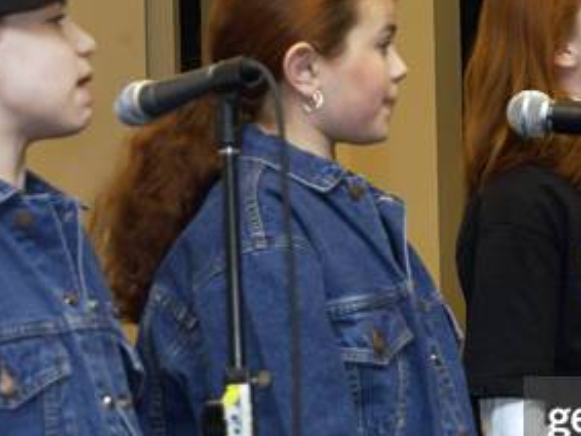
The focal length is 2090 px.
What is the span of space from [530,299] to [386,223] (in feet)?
0.67

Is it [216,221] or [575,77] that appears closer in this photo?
[216,221]

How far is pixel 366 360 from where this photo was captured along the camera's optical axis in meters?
2.15

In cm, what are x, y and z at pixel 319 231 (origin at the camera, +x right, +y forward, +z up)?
(3, 217, -1)

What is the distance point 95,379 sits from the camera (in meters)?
1.89

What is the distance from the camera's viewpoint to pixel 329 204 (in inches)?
87.4

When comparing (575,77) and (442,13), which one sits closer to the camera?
(575,77)

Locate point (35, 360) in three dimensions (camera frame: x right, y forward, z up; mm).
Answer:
(-225, 1863, -127)

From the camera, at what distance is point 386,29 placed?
2.34 m

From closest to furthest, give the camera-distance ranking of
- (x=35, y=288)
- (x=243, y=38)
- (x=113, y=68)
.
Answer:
(x=35, y=288) → (x=243, y=38) → (x=113, y=68)

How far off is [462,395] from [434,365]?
0.06 metres

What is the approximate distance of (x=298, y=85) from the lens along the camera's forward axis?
228 cm

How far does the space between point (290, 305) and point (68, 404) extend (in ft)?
0.94

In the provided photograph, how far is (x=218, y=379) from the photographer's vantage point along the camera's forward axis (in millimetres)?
2071

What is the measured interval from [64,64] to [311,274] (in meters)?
0.33

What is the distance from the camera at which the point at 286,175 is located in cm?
199

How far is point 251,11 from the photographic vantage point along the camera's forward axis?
231 centimetres

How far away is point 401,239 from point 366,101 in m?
0.16

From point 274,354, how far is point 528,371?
0.39 metres

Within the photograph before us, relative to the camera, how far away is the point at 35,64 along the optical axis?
2.01 metres

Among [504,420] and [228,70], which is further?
[504,420]

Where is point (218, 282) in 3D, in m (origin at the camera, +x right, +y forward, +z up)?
(-0.07, 2.11, -0.07)

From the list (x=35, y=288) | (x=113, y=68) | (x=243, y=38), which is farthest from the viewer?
(x=113, y=68)
